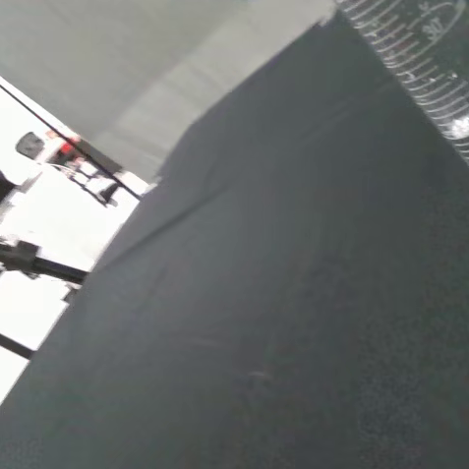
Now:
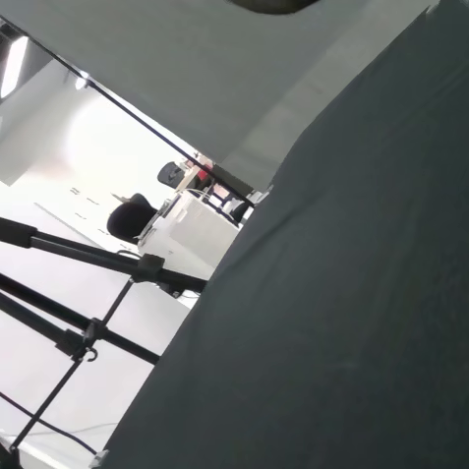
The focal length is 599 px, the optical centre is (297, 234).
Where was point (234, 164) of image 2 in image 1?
[106, 143]
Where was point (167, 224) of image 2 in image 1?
[28, 201]
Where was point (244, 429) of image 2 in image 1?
[146, 433]
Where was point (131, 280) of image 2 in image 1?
[2, 268]
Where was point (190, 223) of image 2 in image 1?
[55, 202]
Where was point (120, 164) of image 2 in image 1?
out of view
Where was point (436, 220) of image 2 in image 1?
[338, 242]
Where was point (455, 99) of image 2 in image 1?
[352, 124]
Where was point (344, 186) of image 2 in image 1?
[242, 192]
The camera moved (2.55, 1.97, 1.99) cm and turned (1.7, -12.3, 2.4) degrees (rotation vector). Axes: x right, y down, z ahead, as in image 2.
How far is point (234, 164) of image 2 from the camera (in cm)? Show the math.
Match in image 1: (106, 143)
Lens distortion: small
Corrected for the turn = (106, 143) rotated by (-1.7, 12.3, -2.4) degrees = (238, 170)
Disparity in y = 170 − 164 = 6 px, too small to triangulate
Estimated depth ≈ 251.5 cm
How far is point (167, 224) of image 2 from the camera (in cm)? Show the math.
Match in image 1: (28, 201)
Lens distortion: small
Corrected for the turn = (28, 201) rotated by (-1.7, 12.3, -2.4) degrees = (170, 228)
Disparity in y = 228 − 224 = 4 px, too small to triangulate
Estimated depth ≈ 283.9 cm
